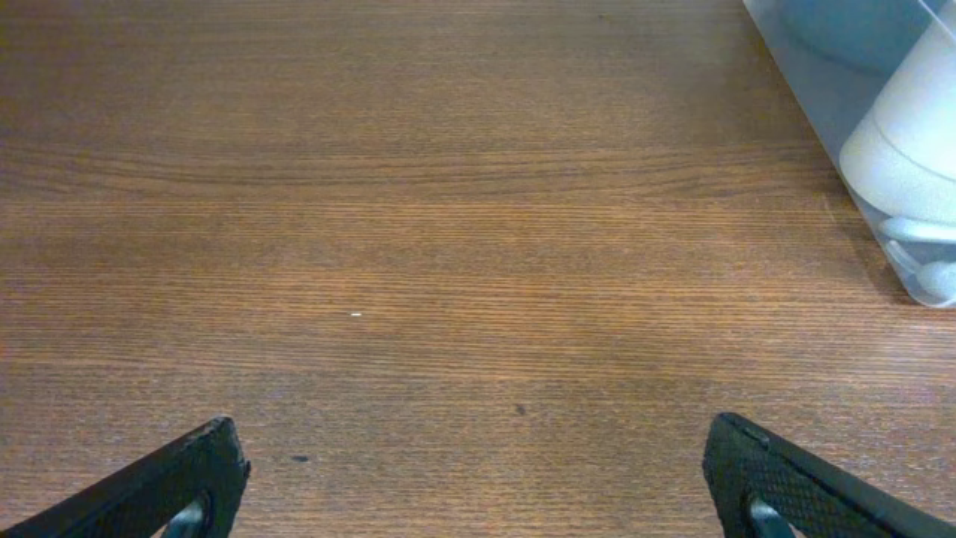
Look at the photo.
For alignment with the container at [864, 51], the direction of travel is right.
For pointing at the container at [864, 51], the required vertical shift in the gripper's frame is up.
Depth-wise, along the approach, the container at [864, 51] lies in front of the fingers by 17.8 centimeters.
